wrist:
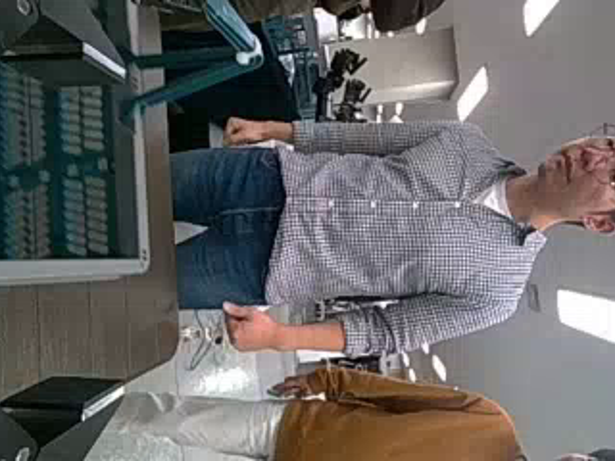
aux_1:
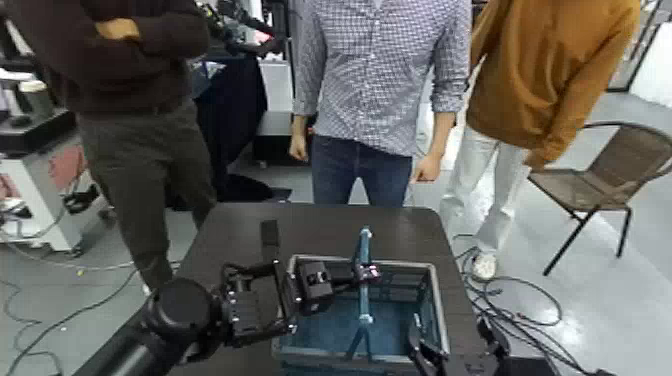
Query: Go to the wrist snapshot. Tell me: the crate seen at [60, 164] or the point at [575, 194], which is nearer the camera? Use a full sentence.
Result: For the crate seen at [60, 164] versus the point at [575, 194], closer to the camera is the crate seen at [60, 164].
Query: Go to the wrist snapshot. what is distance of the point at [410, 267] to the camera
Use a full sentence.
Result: The point at [410, 267] has a depth from the camera of 86.4cm.
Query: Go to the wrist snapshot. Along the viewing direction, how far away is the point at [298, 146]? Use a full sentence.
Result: Measured from the camera, the point at [298, 146] is 106.1cm away.
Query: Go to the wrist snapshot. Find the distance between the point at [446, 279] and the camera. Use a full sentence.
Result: The depth of the point at [446, 279] is 85.4cm.
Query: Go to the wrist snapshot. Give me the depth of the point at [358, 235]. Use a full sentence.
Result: The distance between the lens and the point at [358, 235] is 87.8cm.
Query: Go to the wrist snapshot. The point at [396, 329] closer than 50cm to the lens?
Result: No
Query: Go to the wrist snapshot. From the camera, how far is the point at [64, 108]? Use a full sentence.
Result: The distance between the camera and the point at [64, 108] comes out to 38.4cm.
